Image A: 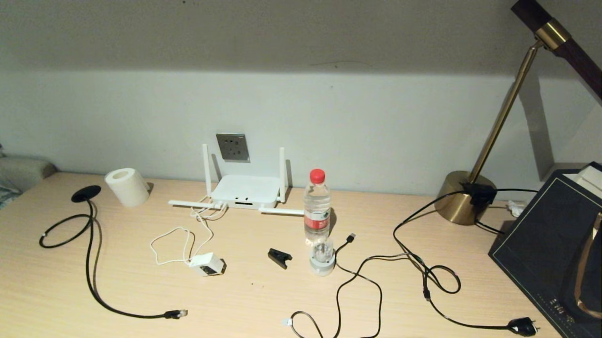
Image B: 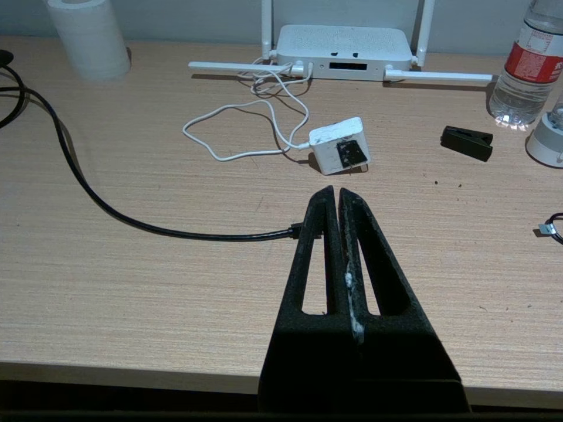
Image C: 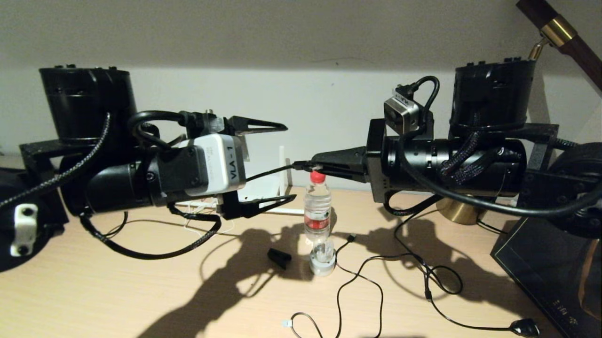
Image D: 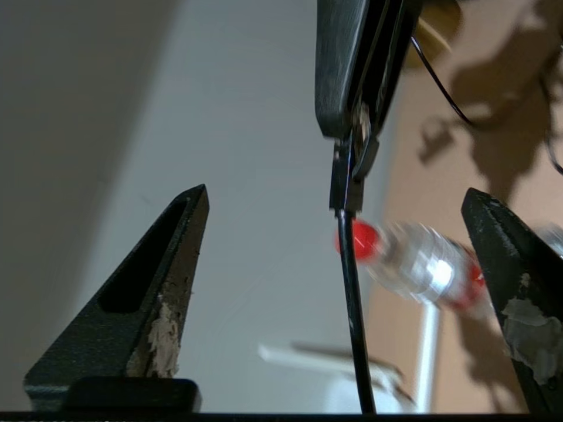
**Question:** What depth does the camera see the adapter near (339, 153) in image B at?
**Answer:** Around 43.0 cm.

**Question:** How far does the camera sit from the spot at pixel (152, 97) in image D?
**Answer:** Around 43.3 cm.

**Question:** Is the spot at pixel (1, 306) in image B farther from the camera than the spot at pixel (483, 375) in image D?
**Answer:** No.

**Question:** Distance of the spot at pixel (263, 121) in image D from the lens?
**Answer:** Around 50.5 cm.

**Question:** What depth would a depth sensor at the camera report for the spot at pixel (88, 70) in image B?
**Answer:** Around 60.4 cm.

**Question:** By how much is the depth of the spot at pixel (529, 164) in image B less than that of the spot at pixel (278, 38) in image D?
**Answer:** 8.0 cm.

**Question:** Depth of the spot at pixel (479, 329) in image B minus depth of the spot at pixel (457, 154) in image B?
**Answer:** Around -16.5 cm.

